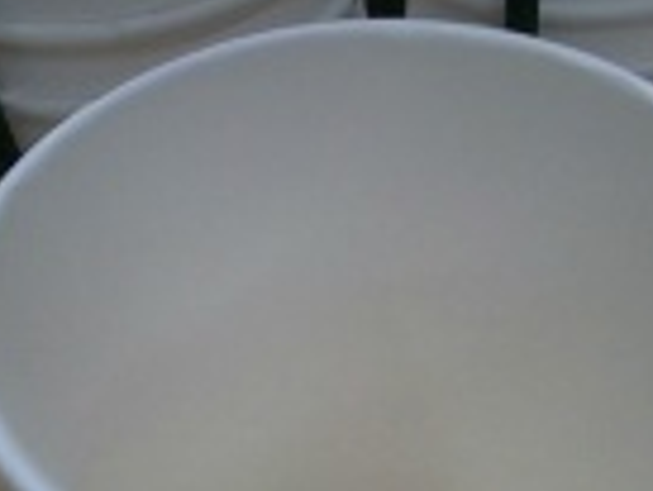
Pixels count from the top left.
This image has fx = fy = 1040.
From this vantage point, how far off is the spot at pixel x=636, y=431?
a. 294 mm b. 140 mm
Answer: b
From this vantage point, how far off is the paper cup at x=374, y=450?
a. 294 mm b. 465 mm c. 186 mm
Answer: c
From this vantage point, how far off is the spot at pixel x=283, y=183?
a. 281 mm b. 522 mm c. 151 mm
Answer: c
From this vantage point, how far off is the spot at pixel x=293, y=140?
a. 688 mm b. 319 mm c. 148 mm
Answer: c
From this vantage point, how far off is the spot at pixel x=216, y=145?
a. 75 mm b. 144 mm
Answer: b
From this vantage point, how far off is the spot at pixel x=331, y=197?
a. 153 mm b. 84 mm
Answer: a
